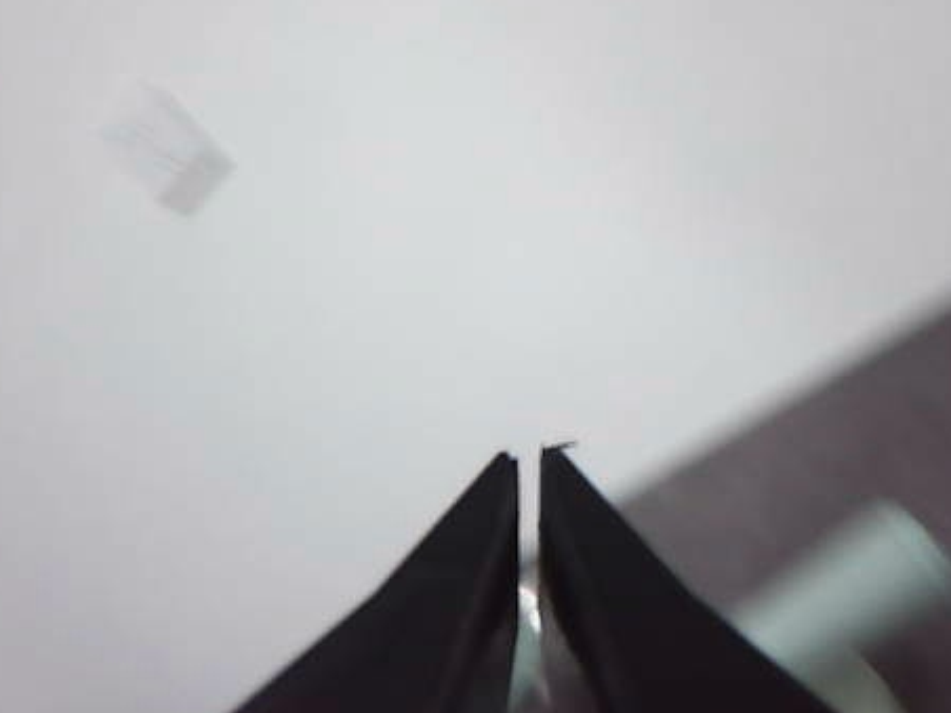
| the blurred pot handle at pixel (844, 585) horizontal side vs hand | right |
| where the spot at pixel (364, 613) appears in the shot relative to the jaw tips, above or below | below |
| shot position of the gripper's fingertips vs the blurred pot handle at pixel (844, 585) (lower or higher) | higher |
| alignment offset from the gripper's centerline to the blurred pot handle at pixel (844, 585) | right: 10.9 cm, down: 15.1 cm |
